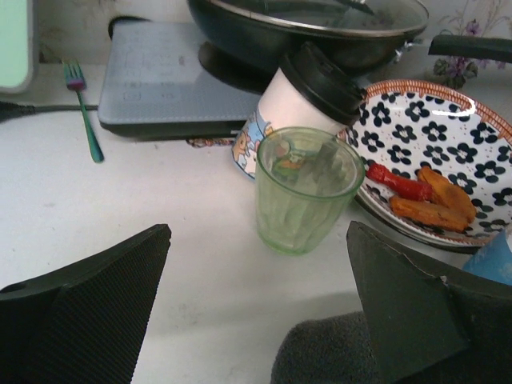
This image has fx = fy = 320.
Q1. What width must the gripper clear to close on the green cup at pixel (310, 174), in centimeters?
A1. My estimate is 7.3 cm.

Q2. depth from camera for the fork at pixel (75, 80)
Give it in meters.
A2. It's 0.423 m away.

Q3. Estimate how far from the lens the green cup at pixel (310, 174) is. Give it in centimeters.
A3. Maybe 29.0 cm.

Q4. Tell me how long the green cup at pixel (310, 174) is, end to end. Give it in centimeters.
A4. I'd put the green cup at pixel (310, 174) at 10.9 cm.

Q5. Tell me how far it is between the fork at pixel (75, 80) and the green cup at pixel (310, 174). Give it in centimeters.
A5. Approximately 35.2 cm.

